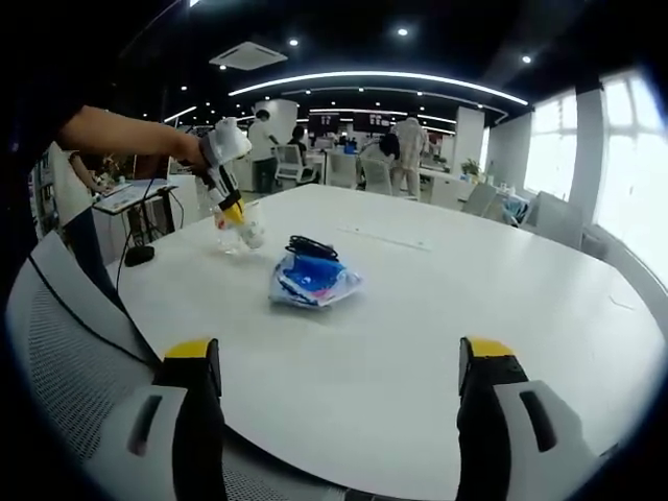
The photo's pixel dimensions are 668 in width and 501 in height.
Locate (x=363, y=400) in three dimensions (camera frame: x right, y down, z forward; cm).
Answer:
(2.9, 17.5, 20.5)

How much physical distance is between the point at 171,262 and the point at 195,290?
6.20 inches

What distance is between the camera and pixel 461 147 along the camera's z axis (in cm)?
439.9

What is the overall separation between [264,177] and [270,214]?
335.5cm

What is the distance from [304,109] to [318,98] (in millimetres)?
528

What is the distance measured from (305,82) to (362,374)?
5.926m

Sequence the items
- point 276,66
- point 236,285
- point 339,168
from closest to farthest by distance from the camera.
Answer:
1. point 236,285
2. point 339,168
3. point 276,66

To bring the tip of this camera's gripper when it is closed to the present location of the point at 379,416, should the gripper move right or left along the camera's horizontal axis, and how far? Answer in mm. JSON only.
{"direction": "right", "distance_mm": 33}

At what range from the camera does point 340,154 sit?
2.883 m

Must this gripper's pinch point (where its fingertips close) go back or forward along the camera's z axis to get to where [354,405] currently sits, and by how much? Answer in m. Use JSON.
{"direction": "forward", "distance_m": 0.071}

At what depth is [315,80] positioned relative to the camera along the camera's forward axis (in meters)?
4.225

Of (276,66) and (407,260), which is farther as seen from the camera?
(276,66)

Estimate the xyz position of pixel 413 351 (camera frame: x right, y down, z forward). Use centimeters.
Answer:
(10.6, 14.7, 27.2)

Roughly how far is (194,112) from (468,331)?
7.377 metres

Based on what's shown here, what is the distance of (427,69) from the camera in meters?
2.902

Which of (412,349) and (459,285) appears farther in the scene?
(459,285)

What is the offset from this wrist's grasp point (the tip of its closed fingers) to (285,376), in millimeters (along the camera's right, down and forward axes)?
(-75, 102, 100)

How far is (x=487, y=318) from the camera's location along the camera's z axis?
323 millimetres

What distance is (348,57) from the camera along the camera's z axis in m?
3.060

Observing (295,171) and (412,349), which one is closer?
(412,349)

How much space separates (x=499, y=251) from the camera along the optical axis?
60.1 centimetres

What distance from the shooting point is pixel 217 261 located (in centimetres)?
44.8

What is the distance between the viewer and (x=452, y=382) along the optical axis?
21.8 centimetres

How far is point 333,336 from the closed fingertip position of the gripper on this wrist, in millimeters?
184

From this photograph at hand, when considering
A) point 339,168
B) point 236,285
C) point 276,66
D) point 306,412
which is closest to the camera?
point 306,412

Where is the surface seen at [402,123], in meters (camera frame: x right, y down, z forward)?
(0.816, -1.566, 2.425)

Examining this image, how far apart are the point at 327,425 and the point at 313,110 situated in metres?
6.623
